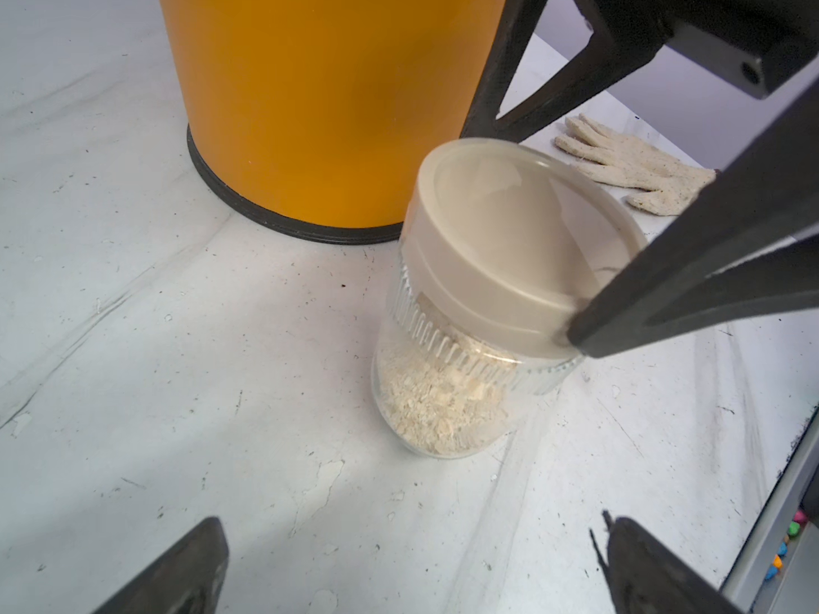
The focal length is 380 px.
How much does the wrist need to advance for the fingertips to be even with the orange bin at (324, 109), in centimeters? Around 18.5 cm to go.
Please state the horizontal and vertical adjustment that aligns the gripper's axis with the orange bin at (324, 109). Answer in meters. Move the gripper 0.057 m to the left and 0.093 m up.
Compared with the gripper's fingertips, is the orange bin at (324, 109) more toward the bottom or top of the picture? The orange bin at (324, 109) is nearer the top of the picture than the gripper's fingertips.
